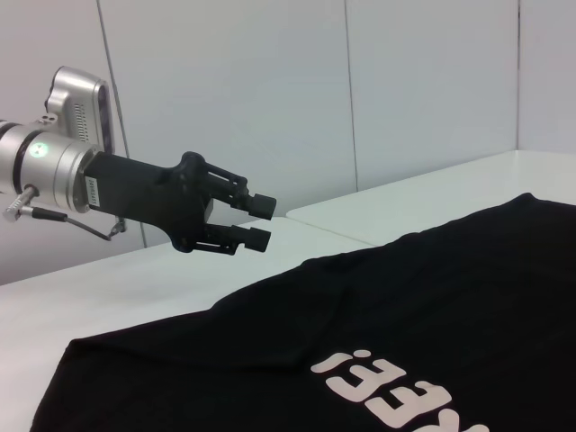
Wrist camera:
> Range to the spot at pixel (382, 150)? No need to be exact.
Around 39 in.
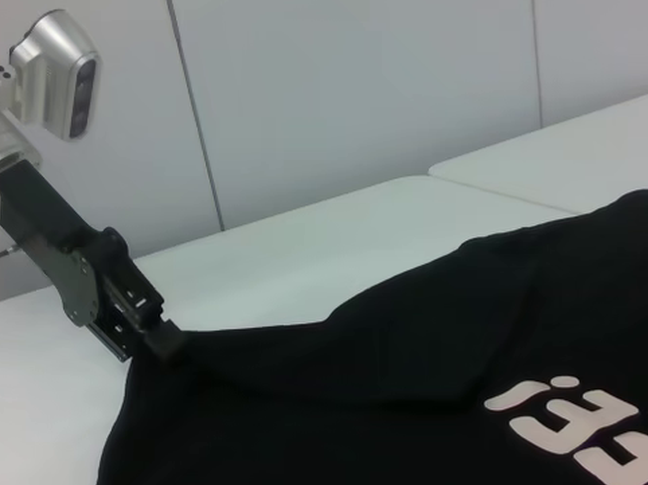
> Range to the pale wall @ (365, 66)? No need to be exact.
Around 34 in.
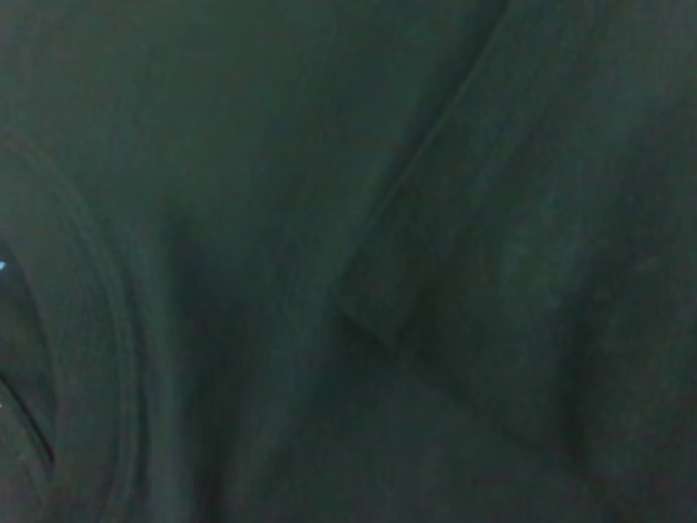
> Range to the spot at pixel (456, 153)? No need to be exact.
Around 9 in.
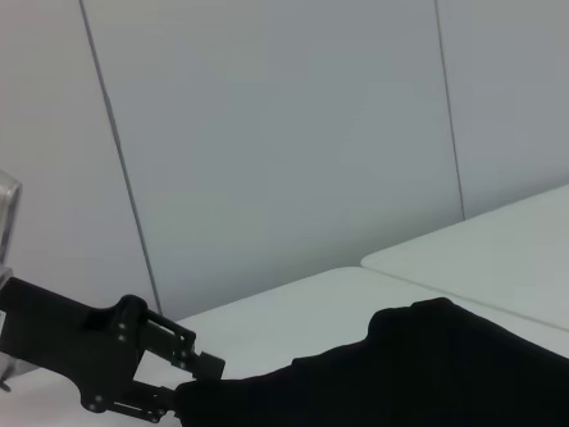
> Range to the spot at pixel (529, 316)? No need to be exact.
Around 24 in.
